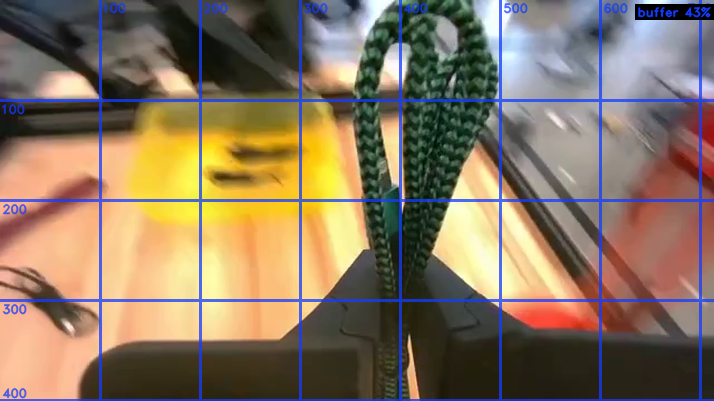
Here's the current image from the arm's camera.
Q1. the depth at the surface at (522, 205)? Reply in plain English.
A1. The surface at (522, 205) is at a depth of 534 millimeters.

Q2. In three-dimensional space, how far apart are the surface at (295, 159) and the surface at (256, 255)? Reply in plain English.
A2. The surface at (295, 159) and the surface at (256, 255) are 174 millimeters apart.

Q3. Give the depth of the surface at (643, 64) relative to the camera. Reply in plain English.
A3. The estimated depth of the surface at (643, 64) from the camera is 2870 millimeters.

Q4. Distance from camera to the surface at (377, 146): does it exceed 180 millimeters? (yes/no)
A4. no

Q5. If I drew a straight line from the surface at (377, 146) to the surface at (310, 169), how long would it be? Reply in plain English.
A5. Straight-line distance, the surface at (377, 146) to the surface at (310, 169): 470 millimeters.

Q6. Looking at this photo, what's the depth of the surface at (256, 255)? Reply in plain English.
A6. From where the picture was taken, the surface at (256, 255) is about 435 millimeters away.

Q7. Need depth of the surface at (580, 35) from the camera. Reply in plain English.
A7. The photo places the surface at (580, 35) at a depth of 2524 millimeters.

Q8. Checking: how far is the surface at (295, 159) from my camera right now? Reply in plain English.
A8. The surface at (295, 159) appears at a camera distance of 549 millimeters.

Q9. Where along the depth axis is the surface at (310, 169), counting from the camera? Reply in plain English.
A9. Looking through the camera, the surface at (310, 169) is about 537 millimeters away.

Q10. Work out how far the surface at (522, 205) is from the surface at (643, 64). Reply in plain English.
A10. A string stretched from the surface at (522, 205) to the surface at (643, 64) would measure 3311 millimeters.

